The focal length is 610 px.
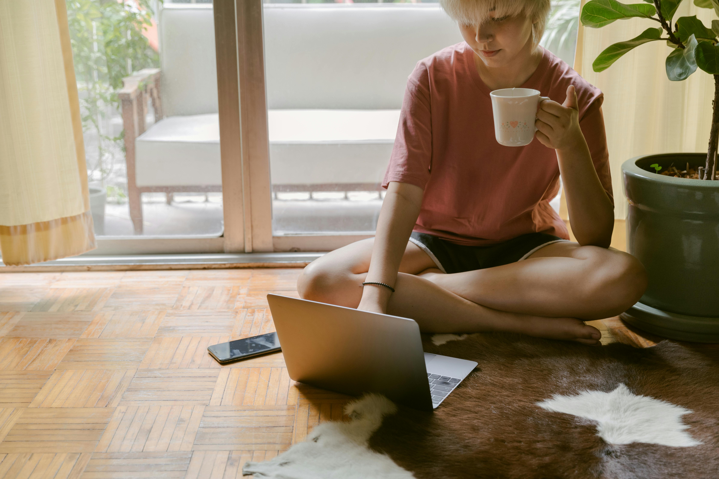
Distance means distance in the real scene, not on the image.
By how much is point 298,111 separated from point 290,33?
23cm

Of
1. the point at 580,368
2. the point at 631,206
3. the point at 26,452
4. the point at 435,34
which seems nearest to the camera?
the point at 26,452

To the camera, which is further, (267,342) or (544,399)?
(267,342)

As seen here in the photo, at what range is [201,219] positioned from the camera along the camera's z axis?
81.0 inches

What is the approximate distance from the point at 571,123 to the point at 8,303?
1.54 metres

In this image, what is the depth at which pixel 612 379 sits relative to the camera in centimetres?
124

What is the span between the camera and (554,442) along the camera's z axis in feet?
3.40

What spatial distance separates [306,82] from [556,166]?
0.86m

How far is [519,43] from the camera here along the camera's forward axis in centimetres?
125

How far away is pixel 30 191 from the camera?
1691mm

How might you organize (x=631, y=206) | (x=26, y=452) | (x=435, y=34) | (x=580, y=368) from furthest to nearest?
(x=435, y=34)
(x=631, y=206)
(x=580, y=368)
(x=26, y=452)

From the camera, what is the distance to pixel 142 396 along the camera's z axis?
1.25m

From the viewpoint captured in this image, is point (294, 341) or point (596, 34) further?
point (596, 34)

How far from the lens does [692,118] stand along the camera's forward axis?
5.83ft

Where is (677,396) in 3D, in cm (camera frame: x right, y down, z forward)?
(62, 30, 119)

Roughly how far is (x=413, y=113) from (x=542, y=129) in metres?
0.31

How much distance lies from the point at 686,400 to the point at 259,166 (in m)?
1.35

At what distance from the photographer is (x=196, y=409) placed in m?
1.20

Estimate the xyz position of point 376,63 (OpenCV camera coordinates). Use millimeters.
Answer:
(51, -547, 1908)

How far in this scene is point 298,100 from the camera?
194 centimetres

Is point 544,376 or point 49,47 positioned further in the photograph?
point 49,47

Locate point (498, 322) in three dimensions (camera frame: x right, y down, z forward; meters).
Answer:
(0.32, 0.19, 1.41)

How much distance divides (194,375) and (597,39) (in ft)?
4.57
